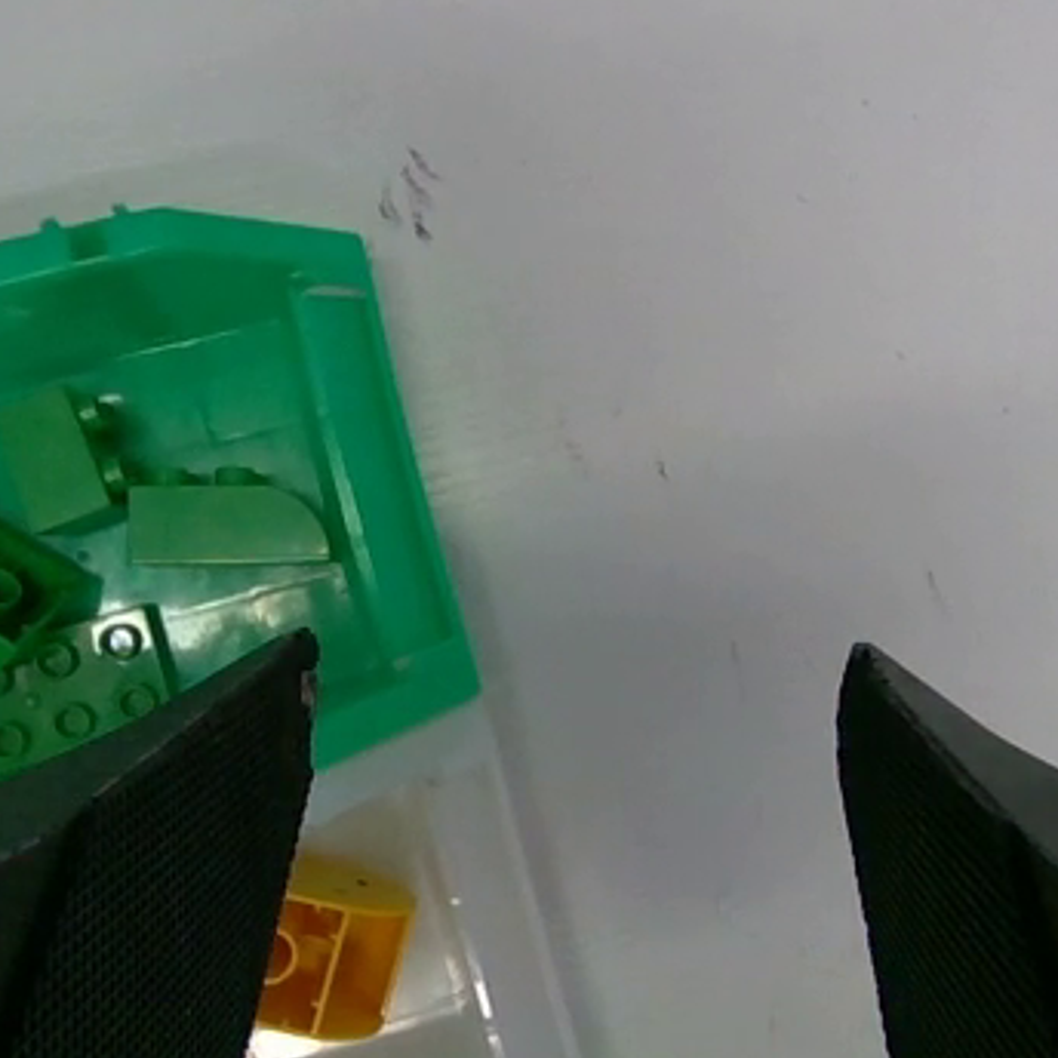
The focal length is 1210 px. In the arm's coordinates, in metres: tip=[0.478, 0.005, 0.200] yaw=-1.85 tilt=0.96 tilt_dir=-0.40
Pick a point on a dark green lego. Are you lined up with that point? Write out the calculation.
Dark green lego: pixel (53, 435)
Going straight down, the gripper lands at: (490, 629)
Gap right in the picture ≈ -0.106 m
Gap up in the picture ≈ 0.046 m
Picture right, in the arm's axes = (cos(yaw), sin(yaw)) = (cos(-1.85), sin(-1.85)) = (-0.276, -0.961)
Picture up, in the arm's axes = (-sin(yaw), cos(yaw)) = (0.961, -0.276)
Move = gap right × picture right + gap up × picture up = -0.106 × (-0.276, -0.961) + 0.046 × (0.961, -0.276) = (0.073, 0.089) m
New position = tip + move = (0.478, 0.005) + (0.073, 0.089) = (0.551, 0.094) m
Distance to move = √(0.073² + 0.089²) = 0.115 m
Lined up (within 0.02 m)? 0.115 ≥ 0.02, so no
